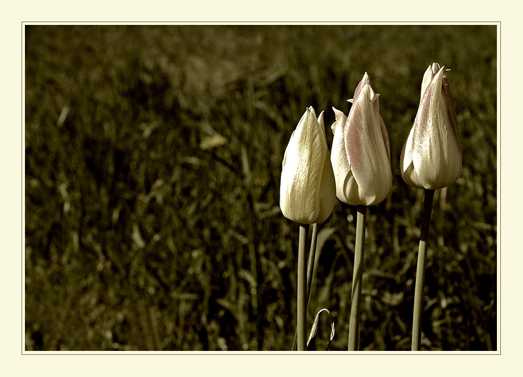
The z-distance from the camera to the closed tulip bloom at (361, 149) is 0.459 metres.
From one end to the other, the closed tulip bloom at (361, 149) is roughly 0.069 metres.
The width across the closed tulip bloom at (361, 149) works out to 0.031 metres.
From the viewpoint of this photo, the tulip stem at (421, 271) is 0.478 metres away.
